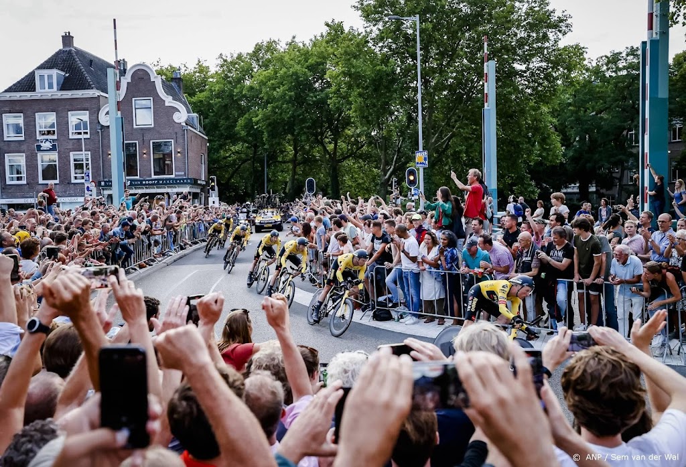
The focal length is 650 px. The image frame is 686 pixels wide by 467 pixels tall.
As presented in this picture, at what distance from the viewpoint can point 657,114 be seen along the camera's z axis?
48.1 feet

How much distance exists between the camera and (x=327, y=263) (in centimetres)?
1625

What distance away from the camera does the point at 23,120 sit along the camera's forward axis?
5062 cm

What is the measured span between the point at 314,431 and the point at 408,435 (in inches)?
16.0

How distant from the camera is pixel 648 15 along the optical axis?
1483 centimetres

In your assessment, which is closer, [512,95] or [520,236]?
[520,236]

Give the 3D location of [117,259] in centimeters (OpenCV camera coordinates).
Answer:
(-652, 76, 1886)

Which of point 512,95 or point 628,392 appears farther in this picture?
point 512,95

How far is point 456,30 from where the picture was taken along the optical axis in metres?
35.6

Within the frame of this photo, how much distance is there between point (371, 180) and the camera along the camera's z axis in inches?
2357

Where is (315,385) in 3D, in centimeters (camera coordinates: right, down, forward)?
(-19, 104, 445)

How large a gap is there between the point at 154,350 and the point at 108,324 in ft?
1.60

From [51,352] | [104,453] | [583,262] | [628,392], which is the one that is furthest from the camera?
[583,262]

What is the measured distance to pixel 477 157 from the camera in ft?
137

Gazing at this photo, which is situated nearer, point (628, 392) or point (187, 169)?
point (628, 392)

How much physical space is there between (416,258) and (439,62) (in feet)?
88.1

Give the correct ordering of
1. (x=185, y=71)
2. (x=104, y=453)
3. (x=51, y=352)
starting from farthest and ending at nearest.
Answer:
1. (x=185, y=71)
2. (x=51, y=352)
3. (x=104, y=453)

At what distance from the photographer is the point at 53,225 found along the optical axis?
15.0 meters

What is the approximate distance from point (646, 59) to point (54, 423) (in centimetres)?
1581

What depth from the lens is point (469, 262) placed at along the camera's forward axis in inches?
435

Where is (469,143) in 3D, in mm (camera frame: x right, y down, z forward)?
(7835, -5611, 40469)

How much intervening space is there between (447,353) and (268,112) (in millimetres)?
51781

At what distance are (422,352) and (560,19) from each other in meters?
37.0
